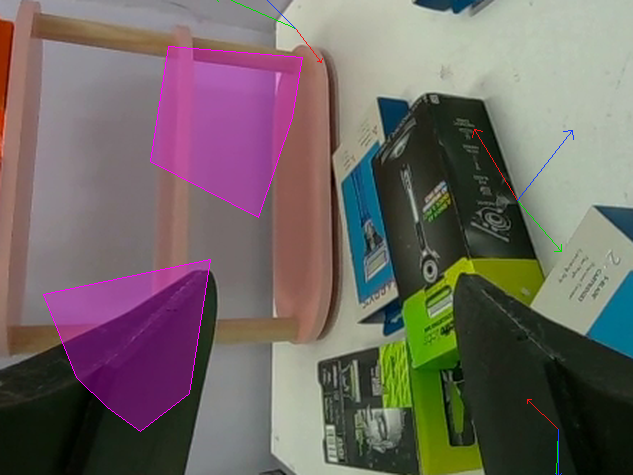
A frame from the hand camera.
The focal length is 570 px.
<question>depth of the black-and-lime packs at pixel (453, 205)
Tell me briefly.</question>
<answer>Somewhere near 14.8in.</answer>
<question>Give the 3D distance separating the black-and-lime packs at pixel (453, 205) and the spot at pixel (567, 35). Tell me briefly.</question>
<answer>I'd say 5.2in.</answer>
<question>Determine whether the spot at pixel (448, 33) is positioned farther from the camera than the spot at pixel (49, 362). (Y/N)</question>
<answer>Y</answer>
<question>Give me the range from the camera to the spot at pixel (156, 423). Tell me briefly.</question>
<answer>The spot at pixel (156, 423) sits about 4.1in away.</answer>
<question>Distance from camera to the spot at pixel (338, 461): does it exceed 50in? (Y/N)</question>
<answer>N</answer>
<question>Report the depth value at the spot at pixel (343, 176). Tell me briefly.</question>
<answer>The camera is 23.4in from the spot at pixel (343, 176).</answer>
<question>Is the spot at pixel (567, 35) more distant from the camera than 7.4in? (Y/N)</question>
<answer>Y</answer>
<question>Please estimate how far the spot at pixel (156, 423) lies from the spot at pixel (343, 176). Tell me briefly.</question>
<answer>Best guess: 19.8in.</answer>
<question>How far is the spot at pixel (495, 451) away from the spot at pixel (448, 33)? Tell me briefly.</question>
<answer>They're about 17.2in apart.</answer>
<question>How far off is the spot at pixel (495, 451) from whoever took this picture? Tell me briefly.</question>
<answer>Somewhere near 4.2in.</answer>
